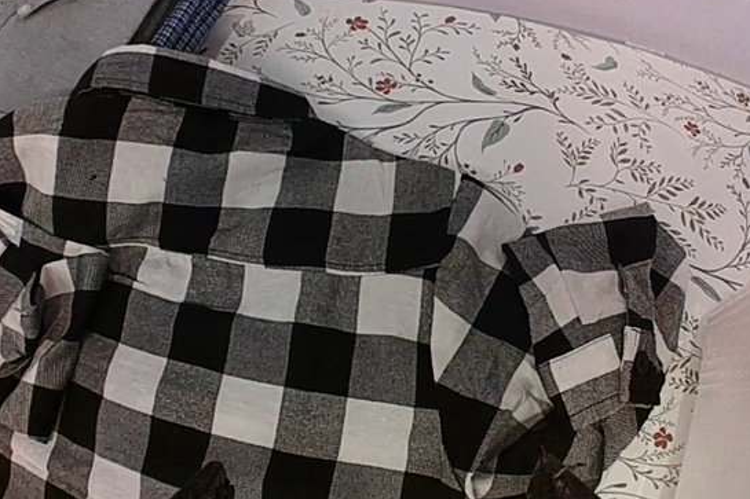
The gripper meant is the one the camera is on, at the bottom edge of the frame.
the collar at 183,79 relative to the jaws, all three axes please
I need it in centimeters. Left 12 centimeters, up 7 centimeters, forward 23 centimeters
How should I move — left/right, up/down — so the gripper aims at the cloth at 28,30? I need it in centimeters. Left 26 centimeters, up 12 centimeters
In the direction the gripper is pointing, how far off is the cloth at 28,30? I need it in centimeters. Approximately 25 centimeters
